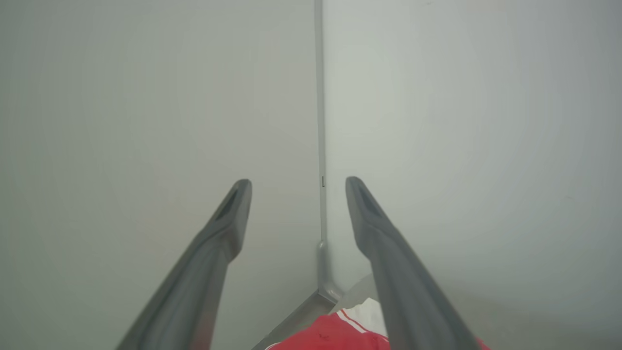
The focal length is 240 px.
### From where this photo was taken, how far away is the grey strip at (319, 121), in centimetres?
73.5 cm

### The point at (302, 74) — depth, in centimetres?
64.9 cm

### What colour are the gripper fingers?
The gripper fingers are grey.

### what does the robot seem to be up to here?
Possibly reaching for the item below

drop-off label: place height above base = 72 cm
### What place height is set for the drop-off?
The place height is set to 72 cm above base.

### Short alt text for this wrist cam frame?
Open gripper facing a pale walled corner

